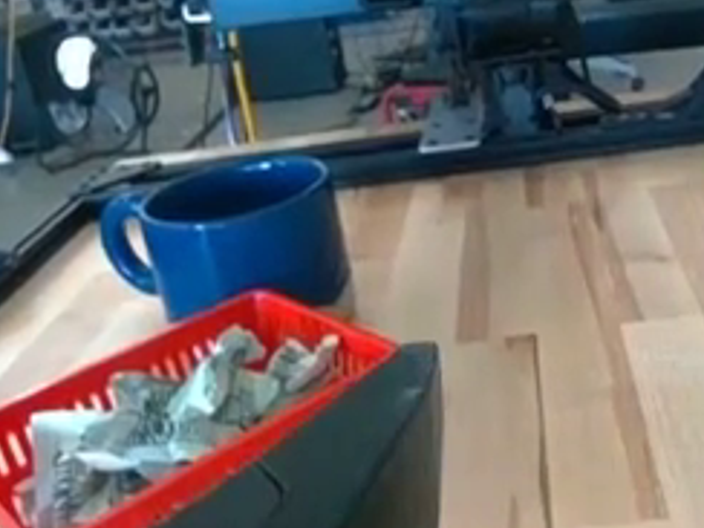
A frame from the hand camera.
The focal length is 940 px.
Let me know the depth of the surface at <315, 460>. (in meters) Approx. 0.078 m.
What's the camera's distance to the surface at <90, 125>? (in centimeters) Approx. 353.8 cm.
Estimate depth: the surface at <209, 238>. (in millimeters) Approx. 450 mm.
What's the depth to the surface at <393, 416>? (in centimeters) Approx. 8.6 cm.
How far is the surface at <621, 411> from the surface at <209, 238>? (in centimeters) Approx. 21.3 cm.
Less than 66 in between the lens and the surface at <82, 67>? No.
